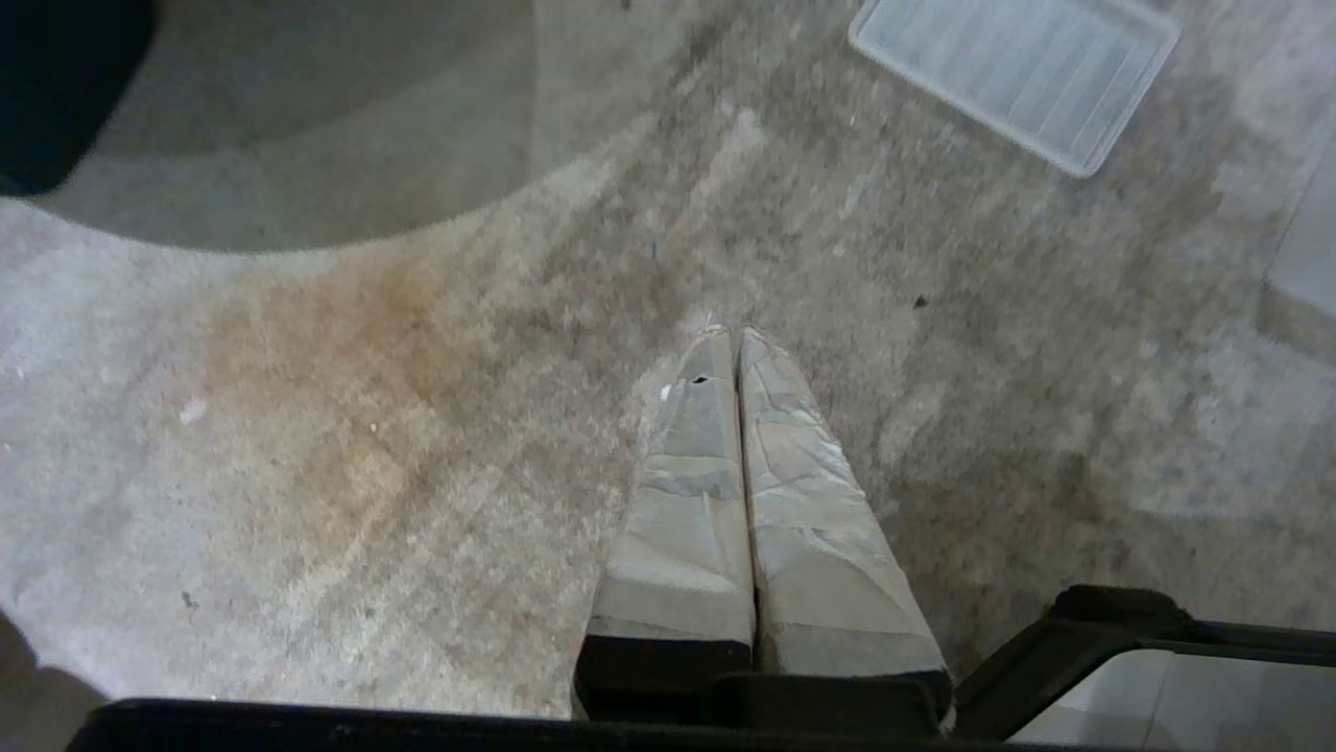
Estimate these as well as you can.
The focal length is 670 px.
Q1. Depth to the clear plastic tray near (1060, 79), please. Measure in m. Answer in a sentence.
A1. I'd estimate 0.639 m.

